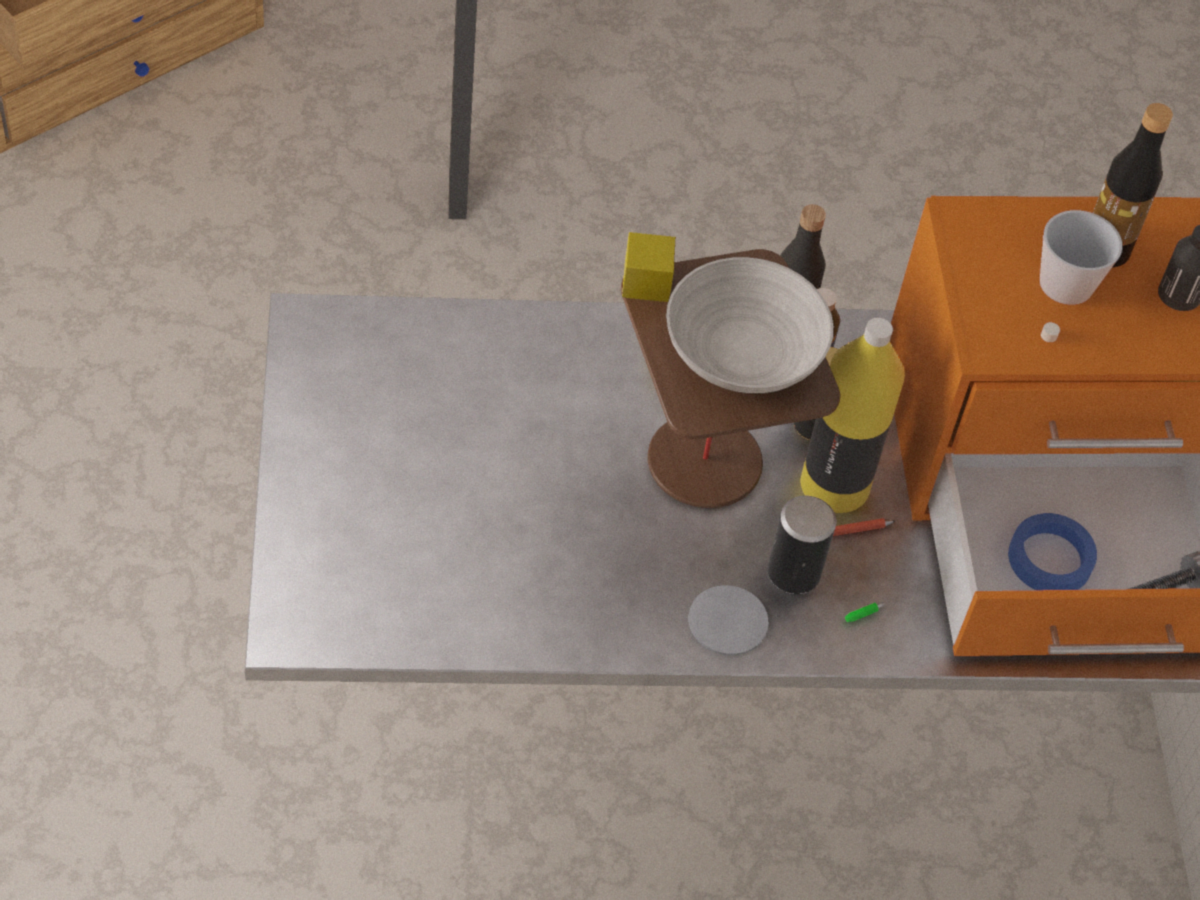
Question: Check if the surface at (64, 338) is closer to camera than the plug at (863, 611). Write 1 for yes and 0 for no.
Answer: 0

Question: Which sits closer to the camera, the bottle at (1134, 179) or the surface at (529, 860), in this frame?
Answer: the bottle at (1134, 179)

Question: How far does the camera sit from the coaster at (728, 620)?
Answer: 2.74 m

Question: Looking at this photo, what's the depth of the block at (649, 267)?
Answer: 2.66 m

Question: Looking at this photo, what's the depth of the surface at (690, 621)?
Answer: 2.73 m

